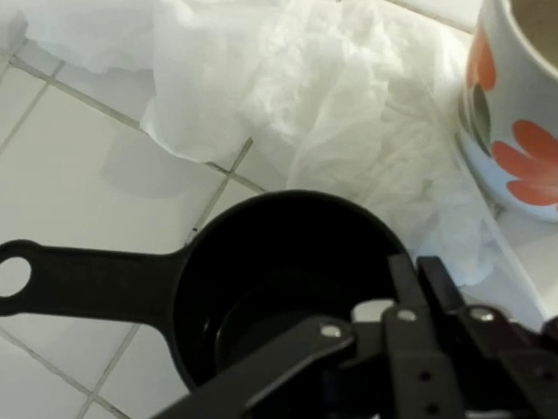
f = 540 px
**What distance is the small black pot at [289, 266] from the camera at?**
Approximately 223 millimetres.

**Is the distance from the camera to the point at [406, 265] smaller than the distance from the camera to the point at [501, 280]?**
Yep.

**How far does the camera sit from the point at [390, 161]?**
Approximately 227 millimetres.

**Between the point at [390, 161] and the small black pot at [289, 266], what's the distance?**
Approximately 61 millimetres.

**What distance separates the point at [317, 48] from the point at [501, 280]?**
Approximately 128 millimetres.

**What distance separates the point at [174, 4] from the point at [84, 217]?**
Approximately 108 millimetres.

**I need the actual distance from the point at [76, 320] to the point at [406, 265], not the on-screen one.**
Approximately 166 millimetres.

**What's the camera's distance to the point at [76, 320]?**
Approximately 254 millimetres.

